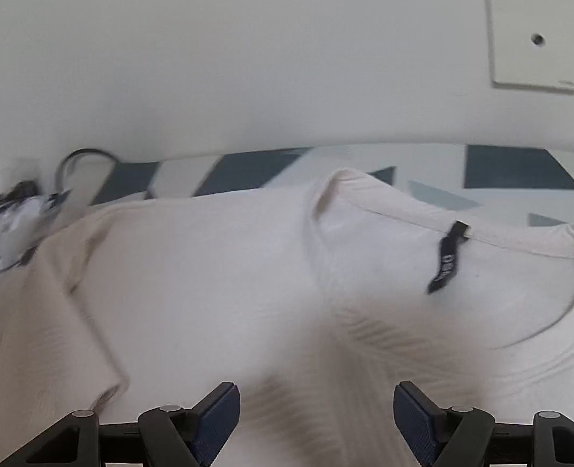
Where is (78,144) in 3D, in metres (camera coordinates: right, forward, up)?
(-0.315, 0.547, 0.145)

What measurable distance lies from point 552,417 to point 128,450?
103 millimetres

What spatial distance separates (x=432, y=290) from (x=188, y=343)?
16.8 centimetres

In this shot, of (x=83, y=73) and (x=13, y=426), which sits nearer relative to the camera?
(x=13, y=426)

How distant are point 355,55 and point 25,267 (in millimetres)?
467

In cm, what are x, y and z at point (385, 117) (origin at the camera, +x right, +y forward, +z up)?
(9.8, 39.0, 12.0)

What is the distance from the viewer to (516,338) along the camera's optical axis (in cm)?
20.1

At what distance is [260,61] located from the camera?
39.1cm

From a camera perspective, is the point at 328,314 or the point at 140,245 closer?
the point at 328,314

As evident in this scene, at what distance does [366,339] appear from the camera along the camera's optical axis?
0.230 metres

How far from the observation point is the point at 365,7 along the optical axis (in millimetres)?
322

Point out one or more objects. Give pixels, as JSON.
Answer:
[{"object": "folded sleeve", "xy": [41, 344]}]

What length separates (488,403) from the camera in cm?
17.7

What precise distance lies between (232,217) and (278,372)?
0.166 meters

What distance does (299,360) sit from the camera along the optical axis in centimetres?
23.0

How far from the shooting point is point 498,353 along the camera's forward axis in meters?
0.197

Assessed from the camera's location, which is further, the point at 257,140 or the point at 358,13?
the point at 257,140

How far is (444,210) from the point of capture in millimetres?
302
